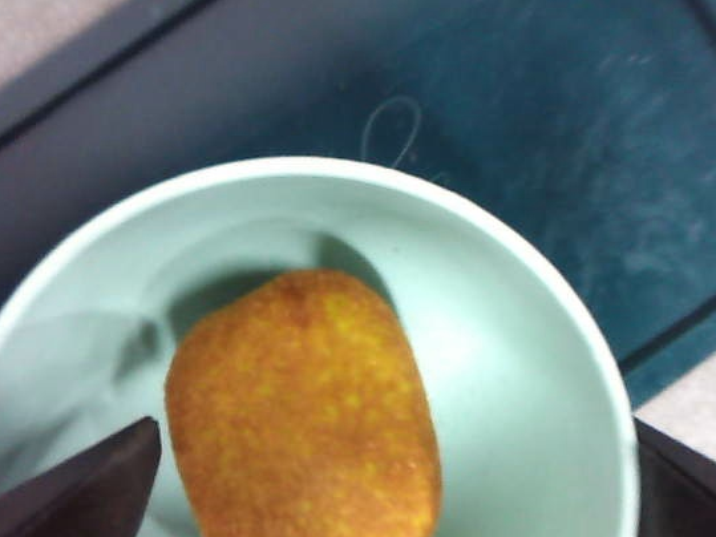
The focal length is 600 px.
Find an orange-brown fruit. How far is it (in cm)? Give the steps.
Pixel: (304, 432)
Edges: (181, 478), (426, 401)
Apparent size = √((426 − 181)² + (478 − 401)²) = 257 px
Actual size ≈ 5.3 cm
Distance from the camera = focal length × actual size ÷ apparent size = 600 × 5.3 ÷ 257 = 12.4 cm
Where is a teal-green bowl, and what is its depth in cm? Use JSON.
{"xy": [534, 352], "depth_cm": 13.2}
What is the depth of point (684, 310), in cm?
17.1
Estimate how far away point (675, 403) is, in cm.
17.5
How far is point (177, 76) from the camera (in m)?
0.16
